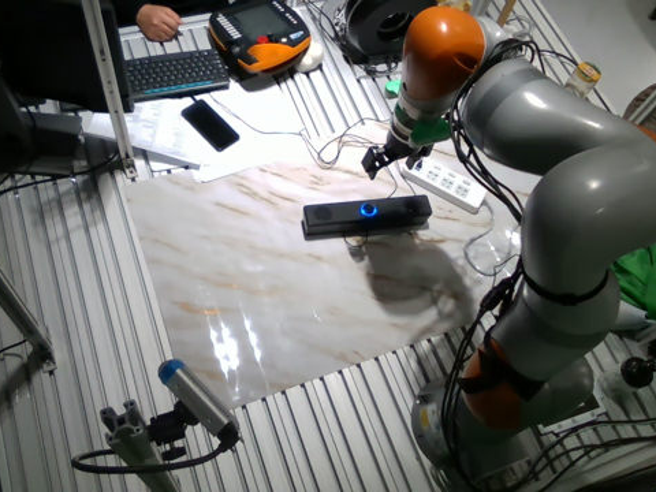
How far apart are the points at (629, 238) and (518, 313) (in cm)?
22.7
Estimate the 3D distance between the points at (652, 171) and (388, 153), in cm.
58.9
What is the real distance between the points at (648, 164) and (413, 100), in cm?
44.2
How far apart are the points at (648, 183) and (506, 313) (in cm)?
30.4
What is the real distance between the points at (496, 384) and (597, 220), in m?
0.342
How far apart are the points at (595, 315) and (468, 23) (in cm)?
47.5
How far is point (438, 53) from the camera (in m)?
0.951
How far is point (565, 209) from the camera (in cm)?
70.9
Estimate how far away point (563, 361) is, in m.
0.881
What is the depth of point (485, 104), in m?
0.864
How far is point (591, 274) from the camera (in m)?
0.750
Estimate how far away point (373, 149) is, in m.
1.234
